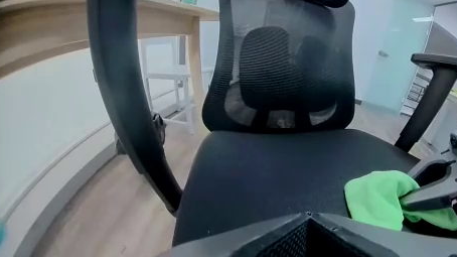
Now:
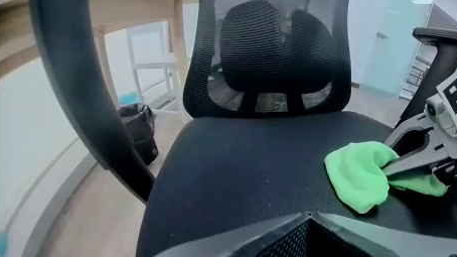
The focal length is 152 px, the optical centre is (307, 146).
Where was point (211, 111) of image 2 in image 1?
[227, 125]
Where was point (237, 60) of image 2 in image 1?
[252, 80]
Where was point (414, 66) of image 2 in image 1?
[415, 82]
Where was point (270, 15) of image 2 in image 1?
[283, 40]
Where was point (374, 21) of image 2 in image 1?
[377, 40]
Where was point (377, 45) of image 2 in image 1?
[379, 63]
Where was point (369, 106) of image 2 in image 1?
[372, 122]
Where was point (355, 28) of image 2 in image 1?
[359, 47]
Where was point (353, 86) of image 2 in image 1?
[356, 103]
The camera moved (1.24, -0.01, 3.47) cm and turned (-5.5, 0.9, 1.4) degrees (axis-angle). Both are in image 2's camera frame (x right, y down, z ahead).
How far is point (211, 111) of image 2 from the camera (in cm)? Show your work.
Same point in image 1: (227, 125)
Lens distortion: too large to triangulate
Depth by eye ~ 33.4 cm
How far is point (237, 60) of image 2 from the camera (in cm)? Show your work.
Same point in image 1: (252, 80)
Lens distortion: too large to triangulate
Depth by eye ~ 31.6 cm
